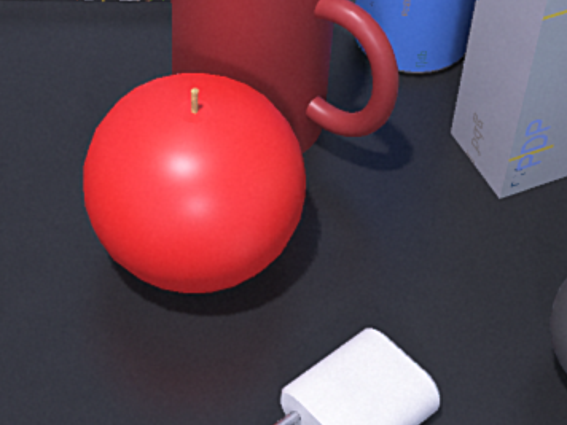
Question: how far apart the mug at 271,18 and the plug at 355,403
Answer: I get 5.8 in.

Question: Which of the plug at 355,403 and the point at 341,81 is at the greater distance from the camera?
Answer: The point at 341,81.

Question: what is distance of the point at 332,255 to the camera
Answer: Approximately 23.2 in.

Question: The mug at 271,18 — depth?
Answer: The camera is 21.8 in from the mug at 271,18.

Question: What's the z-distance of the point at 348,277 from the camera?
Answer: 23.0 in or so.

